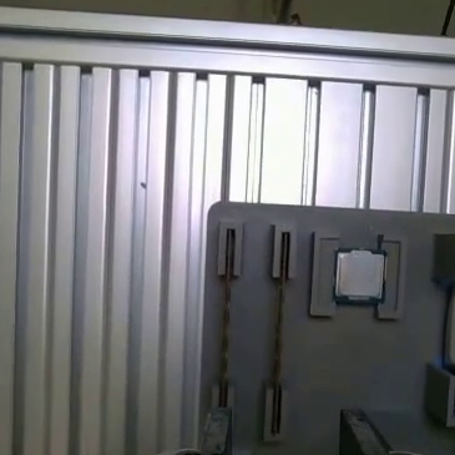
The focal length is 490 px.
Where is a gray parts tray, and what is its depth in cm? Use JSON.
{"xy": [352, 354], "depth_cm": 34.7}
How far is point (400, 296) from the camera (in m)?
0.337
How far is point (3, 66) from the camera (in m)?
0.334
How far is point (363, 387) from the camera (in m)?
0.349
